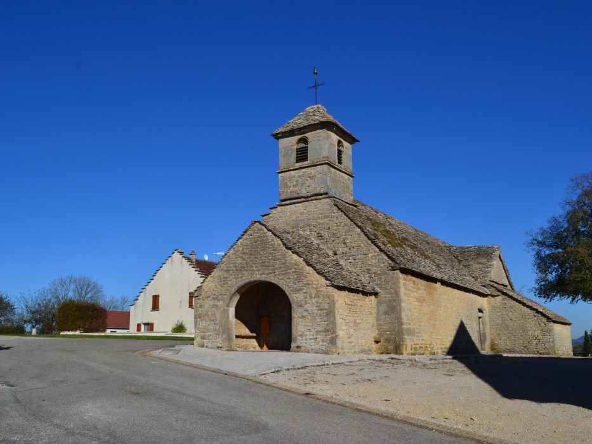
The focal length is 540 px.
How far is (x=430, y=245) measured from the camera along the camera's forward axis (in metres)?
29.8

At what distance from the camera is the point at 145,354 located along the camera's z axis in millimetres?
16667

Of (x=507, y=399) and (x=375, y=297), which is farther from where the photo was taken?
(x=375, y=297)

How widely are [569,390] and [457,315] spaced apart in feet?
44.9

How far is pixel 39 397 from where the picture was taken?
8969 mm

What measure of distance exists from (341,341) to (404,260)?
15.7 ft

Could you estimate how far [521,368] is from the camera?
1654 centimetres

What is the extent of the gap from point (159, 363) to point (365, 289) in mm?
8399

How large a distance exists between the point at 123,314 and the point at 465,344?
44736 millimetres

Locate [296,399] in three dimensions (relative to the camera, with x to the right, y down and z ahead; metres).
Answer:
(0.01, 3.20, 9.77)

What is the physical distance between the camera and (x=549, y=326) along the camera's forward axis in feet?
87.2

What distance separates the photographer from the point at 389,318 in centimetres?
2016

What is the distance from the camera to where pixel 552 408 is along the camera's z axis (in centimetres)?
930

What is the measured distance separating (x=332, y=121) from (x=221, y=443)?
19481mm

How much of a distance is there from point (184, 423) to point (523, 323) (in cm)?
2464

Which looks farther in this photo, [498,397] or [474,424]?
[498,397]

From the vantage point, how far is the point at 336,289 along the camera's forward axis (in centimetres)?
1871

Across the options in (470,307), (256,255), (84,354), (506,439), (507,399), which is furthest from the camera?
(470,307)

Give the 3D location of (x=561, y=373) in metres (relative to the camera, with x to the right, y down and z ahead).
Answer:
(7.49, 4.28, 15.09)

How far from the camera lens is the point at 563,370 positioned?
53.7ft

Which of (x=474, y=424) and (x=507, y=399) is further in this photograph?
(x=507, y=399)

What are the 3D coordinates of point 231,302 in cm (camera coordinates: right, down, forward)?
(-244, 304, 2054)

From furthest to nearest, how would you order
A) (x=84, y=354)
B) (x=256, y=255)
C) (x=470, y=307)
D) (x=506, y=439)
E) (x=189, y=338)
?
(x=189, y=338), (x=470, y=307), (x=256, y=255), (x=84, y=354), (x=506, y=439)
